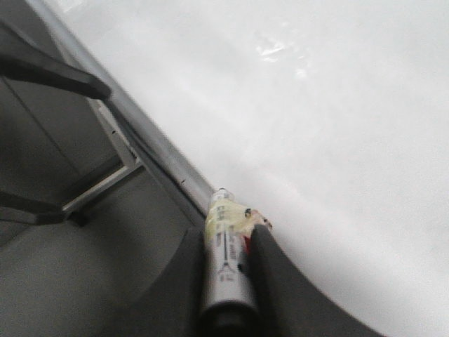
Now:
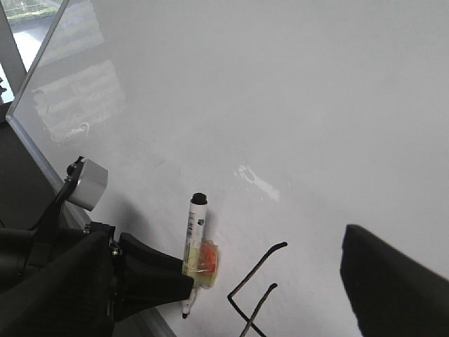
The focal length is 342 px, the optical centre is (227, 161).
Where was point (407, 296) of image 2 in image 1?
on the gripper
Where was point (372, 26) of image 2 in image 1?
out of view
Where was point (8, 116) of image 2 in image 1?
out of view
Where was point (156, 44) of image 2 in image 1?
out of view
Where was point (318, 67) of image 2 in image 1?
out of view
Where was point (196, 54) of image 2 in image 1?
out of view
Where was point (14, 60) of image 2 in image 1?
out of view
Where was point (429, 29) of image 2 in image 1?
out of view
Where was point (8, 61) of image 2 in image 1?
out of view
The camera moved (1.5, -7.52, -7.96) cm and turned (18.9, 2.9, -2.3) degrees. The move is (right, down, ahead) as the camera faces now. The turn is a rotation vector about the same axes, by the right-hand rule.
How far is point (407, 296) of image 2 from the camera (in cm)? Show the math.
In image 1: it moves with the camera, so can't triangulate
Depth by eye ≈ 7.8 cm
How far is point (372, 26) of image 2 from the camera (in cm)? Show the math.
In image 1: out of view, so can't triangulate
Depth by eye ≈ 30.3 cm
